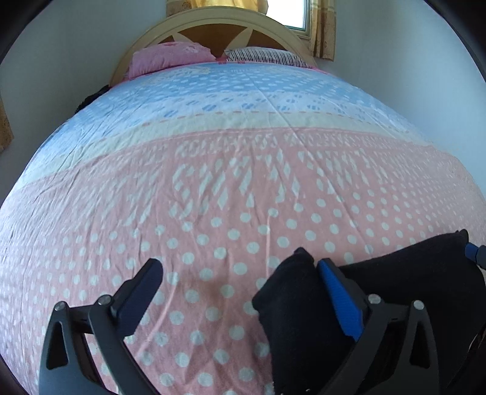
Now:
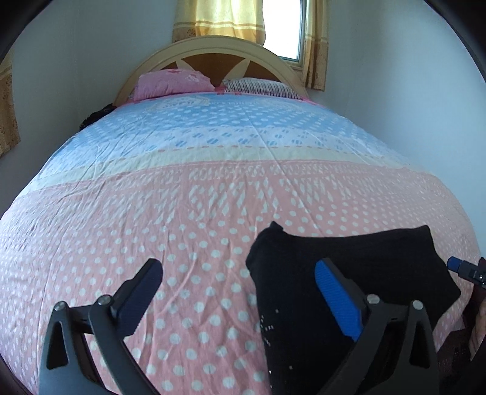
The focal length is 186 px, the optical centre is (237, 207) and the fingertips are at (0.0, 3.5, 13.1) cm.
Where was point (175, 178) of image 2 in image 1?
[157, 156]
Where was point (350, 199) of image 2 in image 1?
[387, 183]
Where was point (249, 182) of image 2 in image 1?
[256, 156]
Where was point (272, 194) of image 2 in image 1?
[290, 173]
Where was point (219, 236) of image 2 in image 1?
[212, 243]
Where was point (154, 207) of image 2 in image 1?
[127, 199]
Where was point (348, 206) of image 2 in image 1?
[387, 193]
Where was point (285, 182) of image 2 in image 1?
[306, 156]
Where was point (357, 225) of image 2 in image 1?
[400, 222]
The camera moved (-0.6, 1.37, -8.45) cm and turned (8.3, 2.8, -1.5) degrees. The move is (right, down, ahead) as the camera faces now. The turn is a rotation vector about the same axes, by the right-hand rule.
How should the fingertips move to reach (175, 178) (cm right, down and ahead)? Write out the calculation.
Same point in image 1: (157, 156)
Lens distortion: too large to triangulate
Estimated depth ~ 30.7 cm
Right of the camera ~ -10.8 cm
Down from the camera ~ -5.1 cm
From the fingertips = (right, down, depth) - fingertips = (-10.8, -5.1, 30.7) - (0.0, 3.5, 13.1) = (-10.8, -8.6, 17.6) cm
If I closed now, would that point be between the fingertips? no
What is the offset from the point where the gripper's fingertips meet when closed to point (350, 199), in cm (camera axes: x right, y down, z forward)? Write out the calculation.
Same point in image 1: (387, 183)
Lens distortion: too large to triangulate
Estimated depth ~ 28.2 cm
Right of the camera ~ 19.8 cm
Down from the camera ~ -1.5 cm
From the fingertips = (right, down, depth) - fingertips = (19.8, -1.5, 28.2) - (0.0, 3.5, 13.1) = (19.8, -5.0, 15.1) cm
If I closed now, would that point be between the fingertips? no
